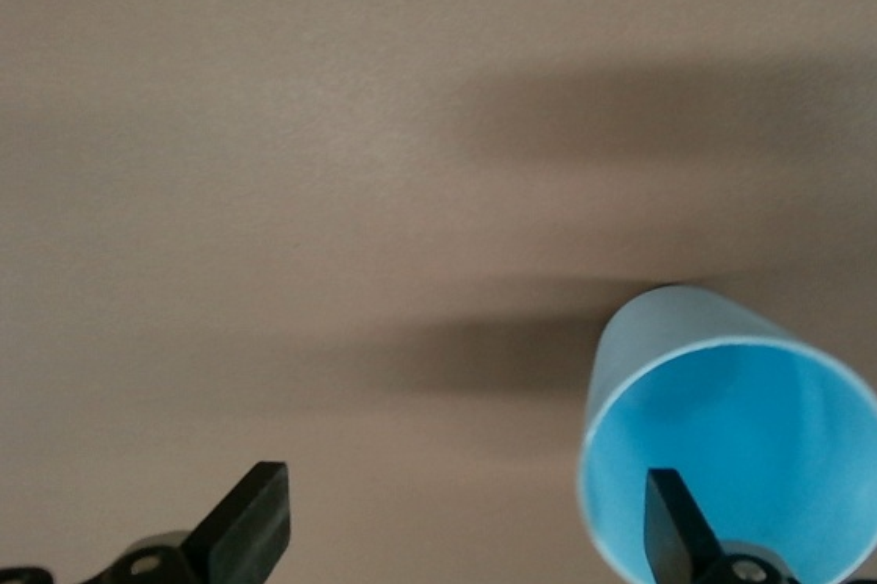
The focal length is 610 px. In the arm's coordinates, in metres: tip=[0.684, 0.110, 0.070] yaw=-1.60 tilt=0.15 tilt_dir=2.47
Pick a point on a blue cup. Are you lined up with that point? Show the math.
Blue cup: pixel (780, 440)
Where the gripper would land: (495, 389)
Offset right in the picture ~ 0.096 m
Offset up in the picture ~ -0.003 m
Picture right, in the arm's axes = (cos(yaw), sin(yaw)) = (cos(-1.60), sin(-1.60)) = (-0.029, -1.000)
Picture up, in the arm's axes = (-sin(yaw), cos(yaw)) = (1.000, -0.029)
Move = offset right * picture right + offset up * picture up = 0.096 * (-0.029, -1.000) + (-0.003) * (1.000, -0.029) = (-0.006, -0.096) m
New position = tip + move = (0.684, 0.110) + (-0.006, -0.096) = (0.678, 0.014) m
Distance to move = sqrt((-0.006)**2 + (-0.096)**2) = 0.096 m
Lined up (within 0.02 m)? 0.096 >= 0.02, so no
